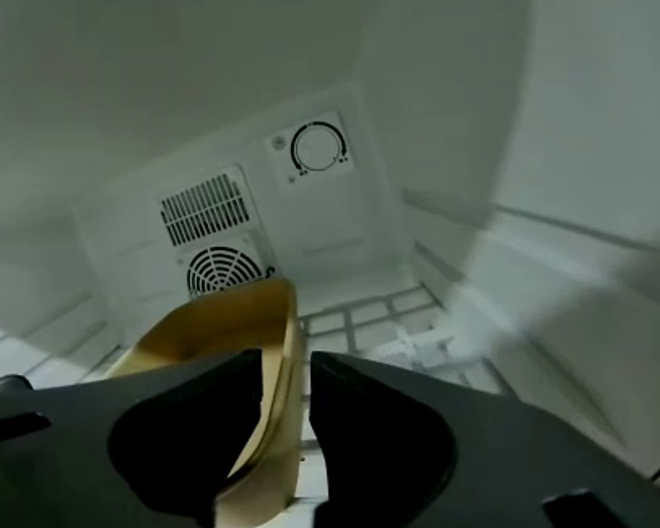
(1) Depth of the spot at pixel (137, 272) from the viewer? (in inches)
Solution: 9.0
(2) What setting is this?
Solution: It looks like the inside of a white fridge or freezer.
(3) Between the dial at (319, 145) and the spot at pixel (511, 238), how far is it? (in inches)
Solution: 6.4
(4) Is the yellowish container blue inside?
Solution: No, it's yellowish inside too.
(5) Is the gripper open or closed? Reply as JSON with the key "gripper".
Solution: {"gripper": "open"}
